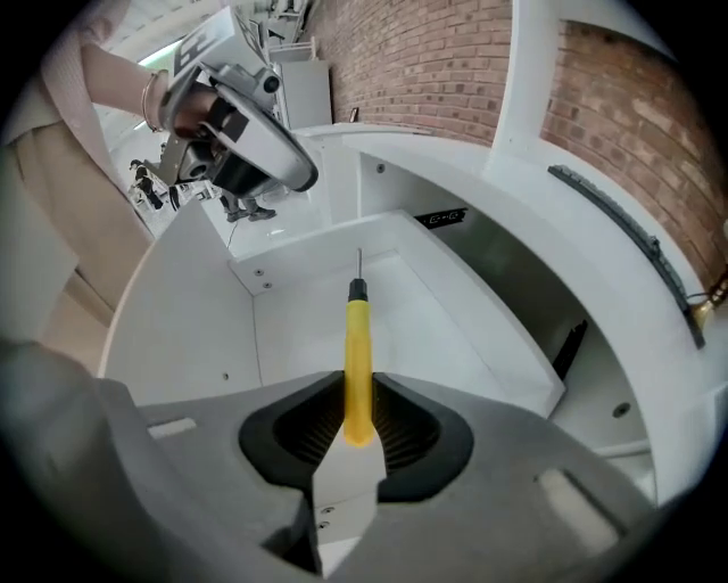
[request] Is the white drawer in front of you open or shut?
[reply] Open
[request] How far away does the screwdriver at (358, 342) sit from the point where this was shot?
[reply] About 116mm.
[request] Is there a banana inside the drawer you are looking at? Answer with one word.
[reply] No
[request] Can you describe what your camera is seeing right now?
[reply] My gripper is holding a yellow and black screwdriver over an open white drawer, with a person's hand holding a gripper-like device nearby and a brick wall behind.
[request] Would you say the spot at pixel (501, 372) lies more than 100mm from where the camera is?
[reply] Yes.
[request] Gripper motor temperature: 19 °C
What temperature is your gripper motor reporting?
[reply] 19 °C
